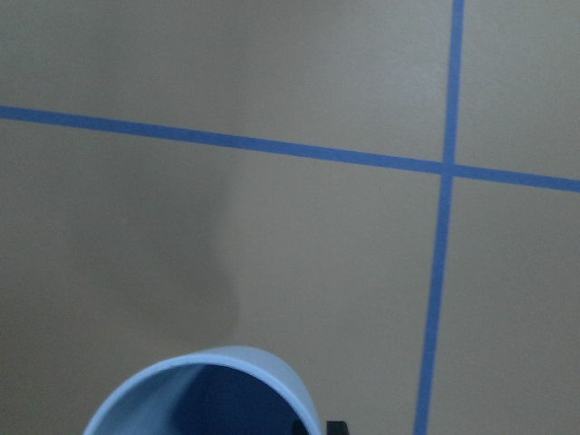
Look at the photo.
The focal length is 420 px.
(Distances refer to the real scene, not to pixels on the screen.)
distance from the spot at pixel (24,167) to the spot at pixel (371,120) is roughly 26.8 cm
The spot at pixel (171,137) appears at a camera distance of 32.6 cm.
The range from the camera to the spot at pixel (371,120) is 33.7 cm.
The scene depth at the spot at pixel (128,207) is 31.7 cm.
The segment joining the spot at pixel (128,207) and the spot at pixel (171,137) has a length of 6.3 cm.
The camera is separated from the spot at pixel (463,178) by 33.6 cm.
